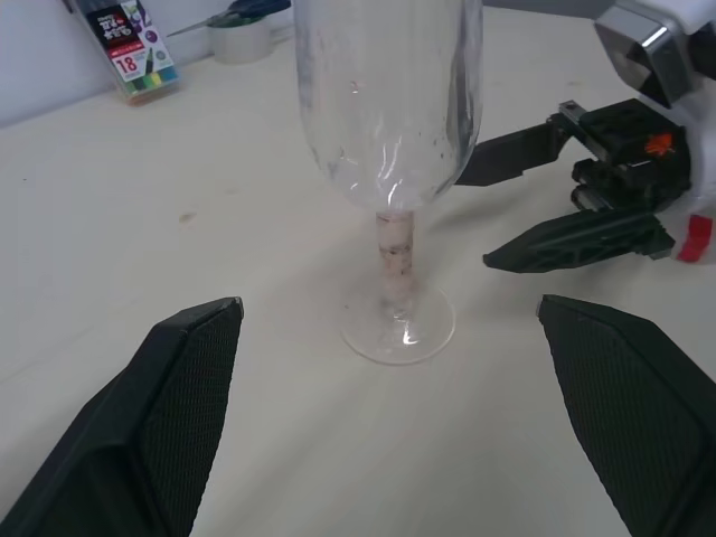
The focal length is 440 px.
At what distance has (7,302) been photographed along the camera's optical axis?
0.951ft

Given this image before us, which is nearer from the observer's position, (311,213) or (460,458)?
(460,458)

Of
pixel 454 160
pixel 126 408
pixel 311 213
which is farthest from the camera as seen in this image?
pixel 311 213

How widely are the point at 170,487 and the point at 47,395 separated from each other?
225mm

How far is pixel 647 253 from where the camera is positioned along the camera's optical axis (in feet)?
0.653

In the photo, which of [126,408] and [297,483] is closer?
[126,408]

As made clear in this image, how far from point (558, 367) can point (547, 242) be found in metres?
0.111

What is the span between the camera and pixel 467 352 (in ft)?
0.769

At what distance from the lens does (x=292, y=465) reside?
0.651 feet

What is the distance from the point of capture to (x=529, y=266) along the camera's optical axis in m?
0.209

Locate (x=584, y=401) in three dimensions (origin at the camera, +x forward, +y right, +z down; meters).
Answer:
(0.085, 0.043, 0.025)

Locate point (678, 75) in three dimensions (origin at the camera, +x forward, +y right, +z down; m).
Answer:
(0.176, 0.127, -0.078)

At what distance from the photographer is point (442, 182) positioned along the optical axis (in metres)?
0.171

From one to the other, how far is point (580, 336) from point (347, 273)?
0.673ft

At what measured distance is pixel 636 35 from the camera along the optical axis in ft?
0.560

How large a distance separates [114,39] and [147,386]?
1.873 feet

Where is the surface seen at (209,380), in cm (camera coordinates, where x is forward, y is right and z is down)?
(8.1, -2.8, 2.0)

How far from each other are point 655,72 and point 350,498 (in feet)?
0.700

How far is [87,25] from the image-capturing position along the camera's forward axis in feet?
1.582

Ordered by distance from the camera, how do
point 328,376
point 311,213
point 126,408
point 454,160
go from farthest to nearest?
point 311,213, point 328,376, point 454,160, point 126,408

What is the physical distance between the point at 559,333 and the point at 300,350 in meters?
0.170

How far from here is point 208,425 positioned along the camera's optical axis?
0.261 feet

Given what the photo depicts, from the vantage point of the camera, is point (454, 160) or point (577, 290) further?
point (577, 290)
